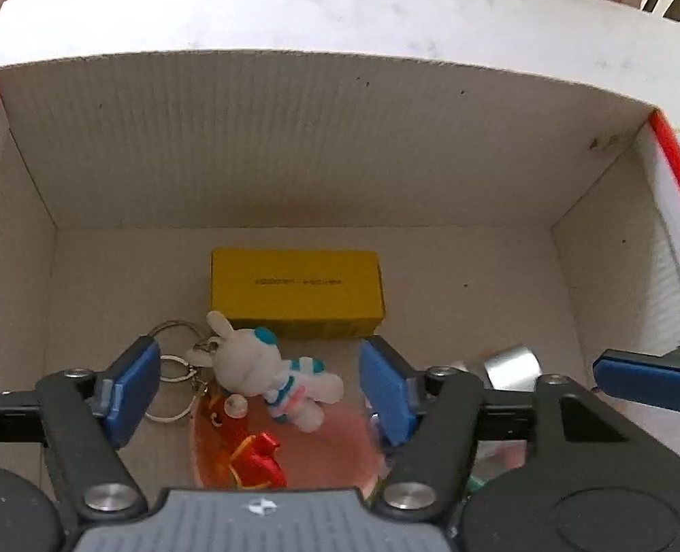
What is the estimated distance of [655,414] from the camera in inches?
7.98

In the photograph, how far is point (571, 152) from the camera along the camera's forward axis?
0.224 meters

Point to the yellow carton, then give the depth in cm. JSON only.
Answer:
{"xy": [297, 292], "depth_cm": 20.5}

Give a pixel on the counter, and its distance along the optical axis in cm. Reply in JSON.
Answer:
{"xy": [334, 3], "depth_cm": 34.3}

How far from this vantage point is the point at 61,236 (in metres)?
0.218

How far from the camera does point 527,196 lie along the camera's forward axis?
253 mm

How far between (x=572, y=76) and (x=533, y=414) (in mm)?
369

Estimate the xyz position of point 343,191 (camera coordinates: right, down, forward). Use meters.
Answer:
(0.002, -0.038, 0.229)

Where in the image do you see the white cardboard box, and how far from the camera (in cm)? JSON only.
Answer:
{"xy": [334, 132], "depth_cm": 19.4}

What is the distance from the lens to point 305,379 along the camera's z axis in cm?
18.6

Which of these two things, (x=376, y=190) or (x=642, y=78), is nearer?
(x=376, y=190)

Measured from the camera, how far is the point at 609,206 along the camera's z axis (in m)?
0.238

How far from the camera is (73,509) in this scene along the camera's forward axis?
0.179 ft

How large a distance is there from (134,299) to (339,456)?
4.45 inches

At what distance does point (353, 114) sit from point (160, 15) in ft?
0.678

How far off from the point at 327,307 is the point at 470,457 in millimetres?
129

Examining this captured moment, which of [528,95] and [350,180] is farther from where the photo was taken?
[350,180]

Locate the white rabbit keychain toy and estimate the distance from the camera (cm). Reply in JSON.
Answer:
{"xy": [266, 371], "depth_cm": 18.1}

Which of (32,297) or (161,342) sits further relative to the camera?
(161,342)

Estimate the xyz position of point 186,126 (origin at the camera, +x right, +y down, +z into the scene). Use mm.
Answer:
(-57, -56, 179)

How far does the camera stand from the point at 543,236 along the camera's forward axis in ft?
0.931
